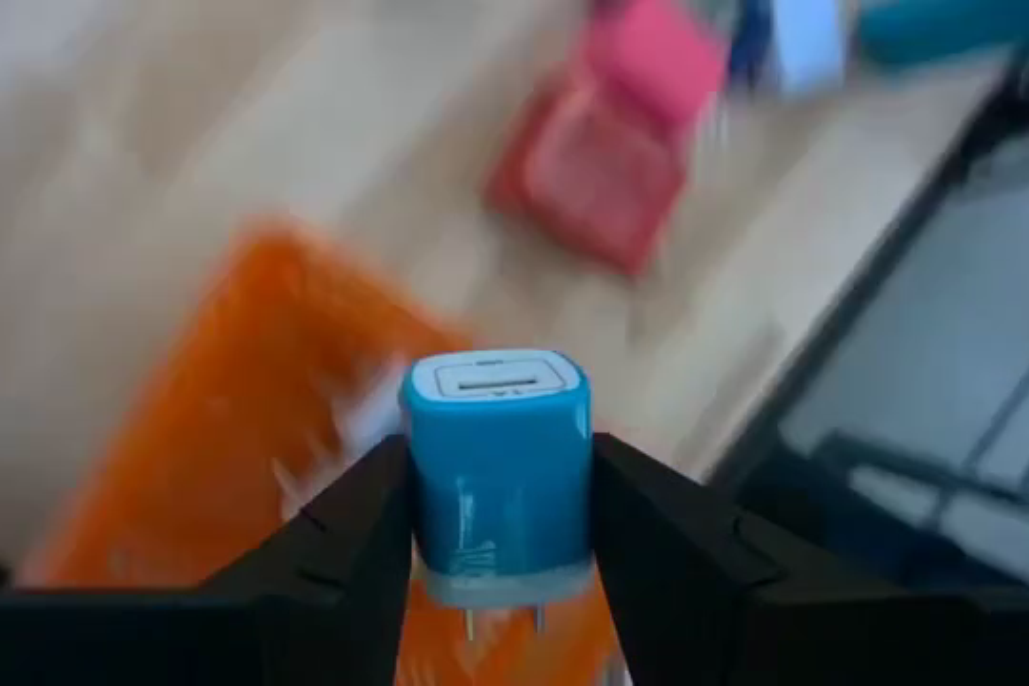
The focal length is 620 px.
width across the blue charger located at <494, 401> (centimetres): 2.4
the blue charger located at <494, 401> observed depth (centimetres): 8.4
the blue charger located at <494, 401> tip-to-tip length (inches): 1.5
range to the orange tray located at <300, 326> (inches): 7.6
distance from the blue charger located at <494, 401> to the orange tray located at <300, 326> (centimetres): 12.1
